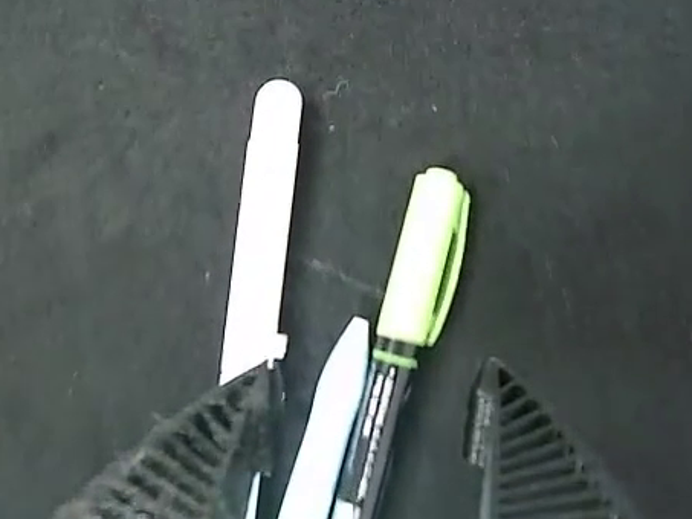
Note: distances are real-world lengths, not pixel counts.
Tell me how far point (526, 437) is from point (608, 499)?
1.7cm

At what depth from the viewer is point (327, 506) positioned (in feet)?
0.546

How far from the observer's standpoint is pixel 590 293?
167mm

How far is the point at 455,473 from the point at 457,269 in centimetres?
5.0

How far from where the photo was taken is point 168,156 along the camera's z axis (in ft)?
0.607

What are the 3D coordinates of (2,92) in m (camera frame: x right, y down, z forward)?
(-0.094, -0.046, 0.194)

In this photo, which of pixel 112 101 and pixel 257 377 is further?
pixel 112 101

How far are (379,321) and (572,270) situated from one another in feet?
0.160

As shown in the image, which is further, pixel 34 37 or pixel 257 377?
pixel 34 37

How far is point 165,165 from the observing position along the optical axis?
0.185 metres

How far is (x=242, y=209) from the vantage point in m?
0.177

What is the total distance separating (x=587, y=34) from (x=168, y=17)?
10.9cm

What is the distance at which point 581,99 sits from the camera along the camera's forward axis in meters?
0.173

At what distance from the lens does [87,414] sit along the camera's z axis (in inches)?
7.06

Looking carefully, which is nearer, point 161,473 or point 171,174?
point 161,473

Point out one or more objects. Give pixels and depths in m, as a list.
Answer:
- smooth white pen (260, 225): 0.175 m
- lime-green cap (420, 255): 0.164 m
- pale blue-white pen (315, 499): 0.165 m

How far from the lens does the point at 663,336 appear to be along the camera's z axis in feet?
0.536

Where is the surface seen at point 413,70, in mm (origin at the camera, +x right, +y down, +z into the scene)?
(17, -48, 180)
